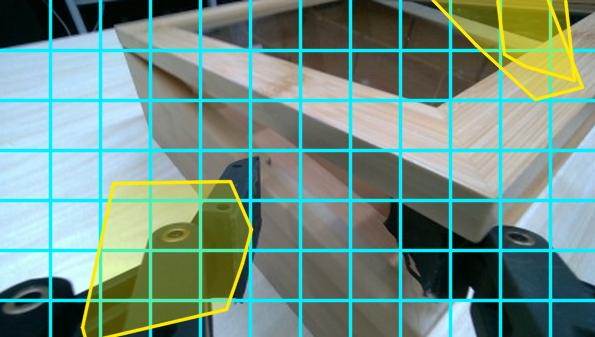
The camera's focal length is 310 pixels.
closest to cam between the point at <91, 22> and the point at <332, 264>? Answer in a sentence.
It's the point at <332, 264>.

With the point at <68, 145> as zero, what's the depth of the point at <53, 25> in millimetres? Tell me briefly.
Estimated 1432 mm.

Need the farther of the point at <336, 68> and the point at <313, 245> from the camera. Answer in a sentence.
The point at <336, 68> is more distant.

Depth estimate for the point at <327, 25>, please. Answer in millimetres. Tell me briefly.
About 268 mm.

